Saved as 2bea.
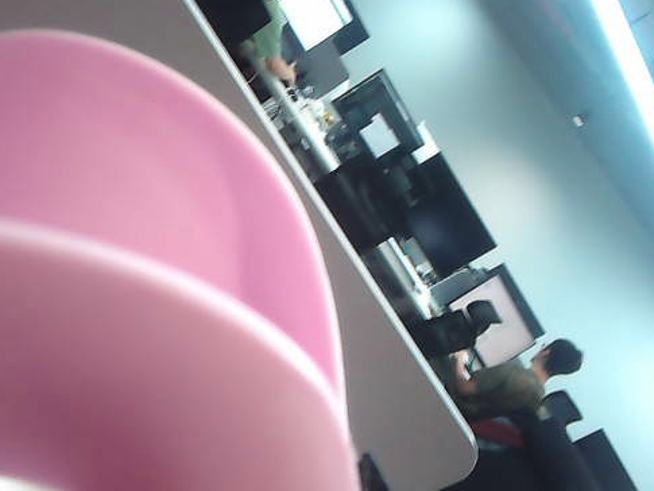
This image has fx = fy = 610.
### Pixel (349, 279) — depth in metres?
about 0.55 m

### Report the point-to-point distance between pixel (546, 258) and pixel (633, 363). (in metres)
about 0.91 m

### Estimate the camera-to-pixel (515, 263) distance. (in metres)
about 4.30 m

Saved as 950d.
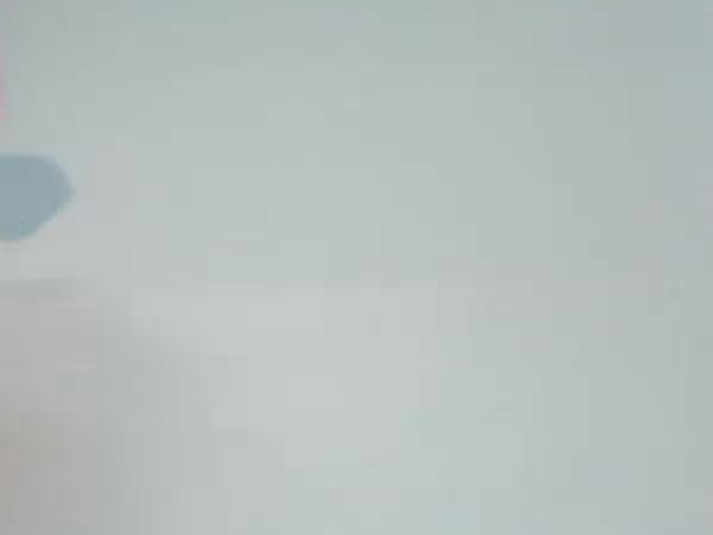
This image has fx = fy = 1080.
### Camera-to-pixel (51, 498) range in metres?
about 0.27 m

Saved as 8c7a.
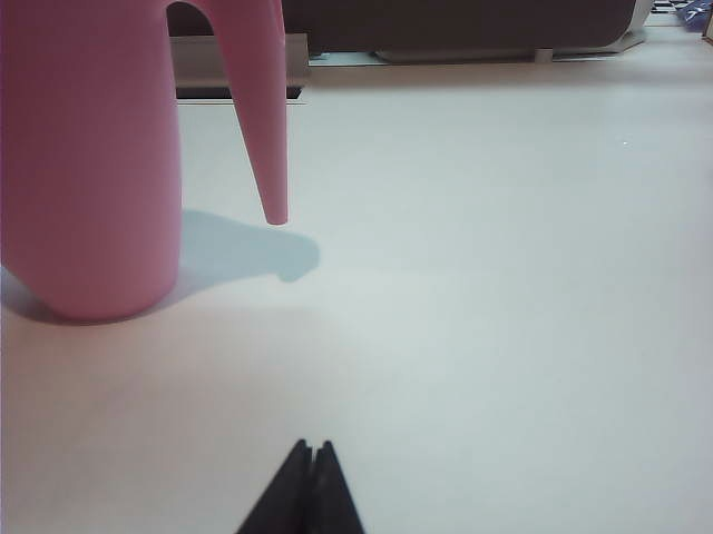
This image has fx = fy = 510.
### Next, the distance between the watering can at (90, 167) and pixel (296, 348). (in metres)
about 0.14 m

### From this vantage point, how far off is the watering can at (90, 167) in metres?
about 0.25 m

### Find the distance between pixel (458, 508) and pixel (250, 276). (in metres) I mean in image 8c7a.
about 0.20 m

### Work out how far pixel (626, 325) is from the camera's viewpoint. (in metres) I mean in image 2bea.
about 4.25 m

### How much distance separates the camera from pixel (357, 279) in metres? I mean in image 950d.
about 0.35 m

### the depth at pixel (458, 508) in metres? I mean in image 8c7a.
about 0.21 m

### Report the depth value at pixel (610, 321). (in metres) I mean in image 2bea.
about 4.25 m

